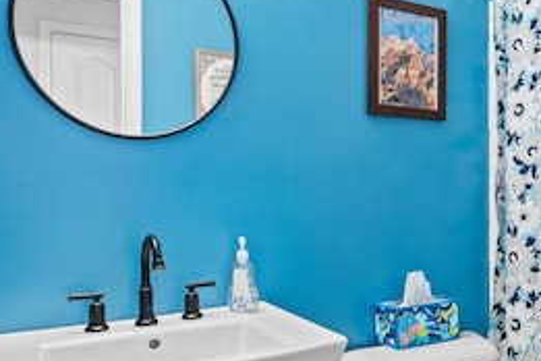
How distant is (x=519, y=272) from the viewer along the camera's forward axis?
5.93 ft

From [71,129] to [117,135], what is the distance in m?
0.10

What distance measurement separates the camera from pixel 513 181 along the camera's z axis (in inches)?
73.2

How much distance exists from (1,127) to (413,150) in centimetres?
110

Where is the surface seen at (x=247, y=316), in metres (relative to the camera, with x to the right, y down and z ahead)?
(-0.05, 0.35, 1.53)

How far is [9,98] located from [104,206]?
0.30 metres

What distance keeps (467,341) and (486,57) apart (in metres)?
1.00

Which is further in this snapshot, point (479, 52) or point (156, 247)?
point (479, 52)

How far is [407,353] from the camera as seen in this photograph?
1.63 metres

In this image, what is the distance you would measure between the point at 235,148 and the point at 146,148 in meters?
0.22

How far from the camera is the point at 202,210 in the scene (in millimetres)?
1612

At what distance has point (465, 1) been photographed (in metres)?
1.95

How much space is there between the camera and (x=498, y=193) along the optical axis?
76.9 inches

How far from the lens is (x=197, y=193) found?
161 centimetres

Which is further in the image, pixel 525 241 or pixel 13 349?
pixel 525 241

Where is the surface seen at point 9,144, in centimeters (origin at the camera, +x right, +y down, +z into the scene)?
(-55, -7, 148)

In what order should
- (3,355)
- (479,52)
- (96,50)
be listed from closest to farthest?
1. (3,355)
2. (96,50)
3. (479,52)

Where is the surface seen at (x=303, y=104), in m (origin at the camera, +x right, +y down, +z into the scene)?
(0.11, -0.22, 1.72)

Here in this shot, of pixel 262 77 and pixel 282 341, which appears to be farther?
pixel 262 77

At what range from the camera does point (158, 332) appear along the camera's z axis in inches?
57.0

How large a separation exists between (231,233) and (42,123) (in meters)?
0.50

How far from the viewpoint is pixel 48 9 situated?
1526mm

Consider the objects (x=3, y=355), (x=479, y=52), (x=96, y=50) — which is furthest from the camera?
(x=479, y=52)
